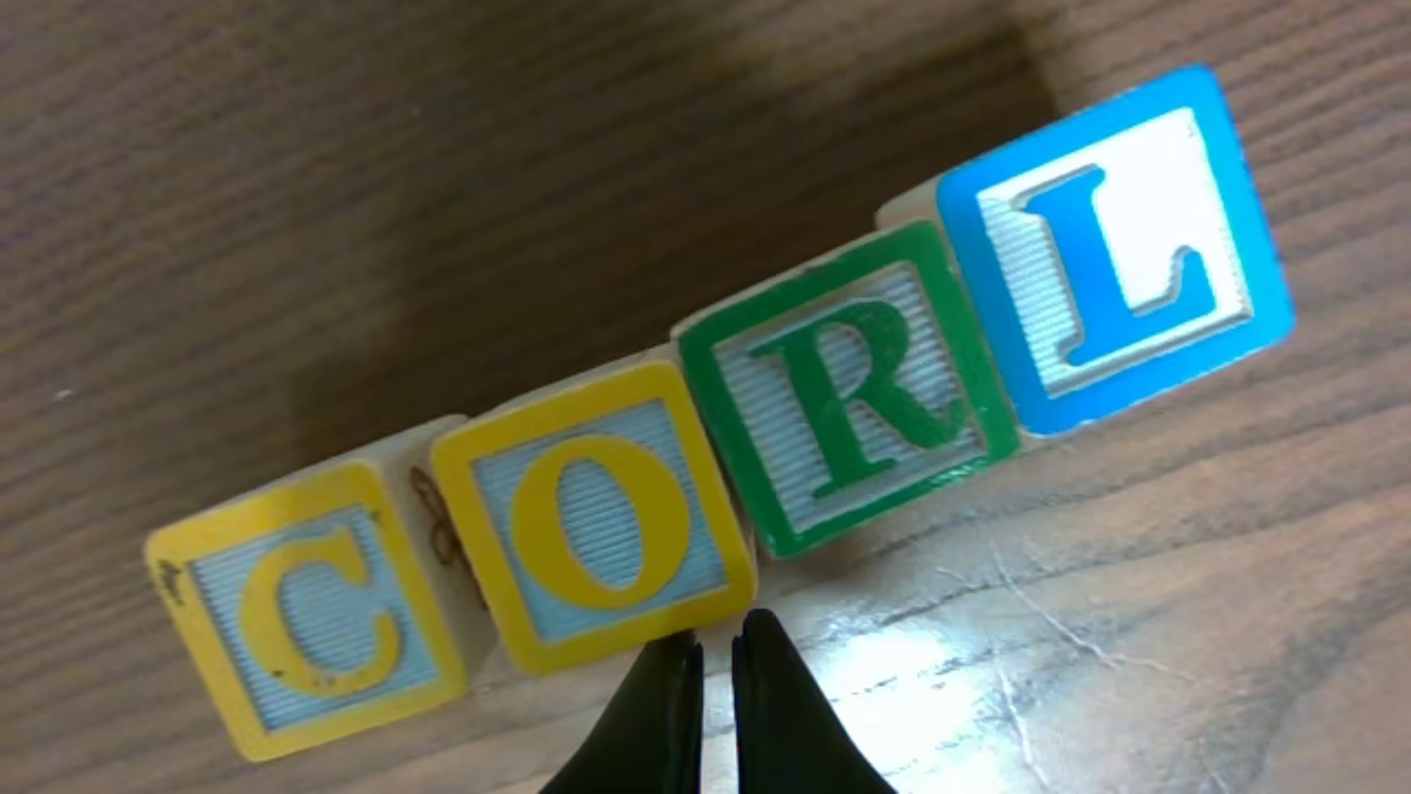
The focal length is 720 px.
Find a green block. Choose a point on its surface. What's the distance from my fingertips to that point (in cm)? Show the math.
Where the fingertips would meet: at (703, 652), depth ≈ 9.5 cm
Green block: at (841, 371), depth ≈ 7.5 cm
Forward = object depth − fingertip depth = 7.5 − 9.5 = -2.0 cm
Right of the fingertips ≈ 1.5 cm
Down from the fingertips ≈ -3.7 cm
Distance = √(forward² + right² + down²) = √((-2.0)² + 1.5² + (-3.7)²) = 4.5 cm
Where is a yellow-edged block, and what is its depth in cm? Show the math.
Location: (580, 481)
Edge pixels: (545, 389), (643, 641)
Size in pixels = √((643 − 545)² + (641 − 389)²) = 270 px
Physical size ≈ 3.0 cm
Distance = focal length × physical size ÷ size in pixels = 720 × 3.0 ÷ 270 = 8.0 cm
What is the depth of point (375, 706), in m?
0.082
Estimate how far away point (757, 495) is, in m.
0.077
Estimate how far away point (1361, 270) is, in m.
0.102
